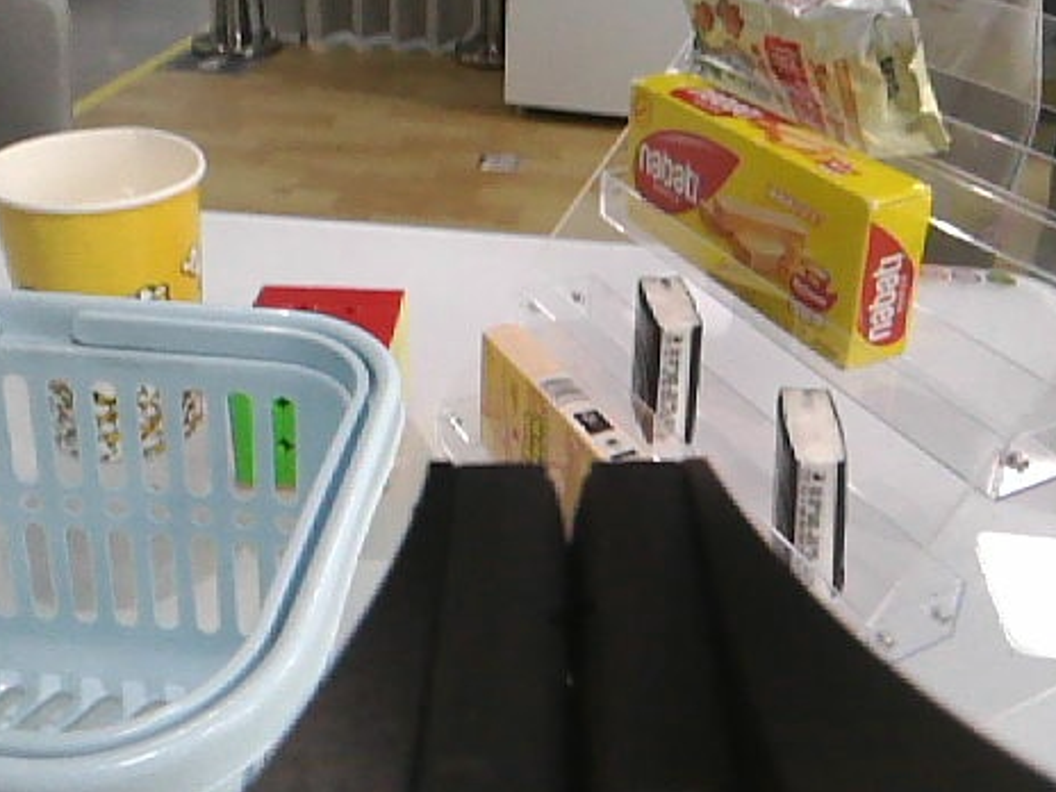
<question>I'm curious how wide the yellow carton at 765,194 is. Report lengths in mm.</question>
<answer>89 millimeters</answer>
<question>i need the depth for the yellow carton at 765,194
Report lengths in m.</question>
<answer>0.54 meters</answer>
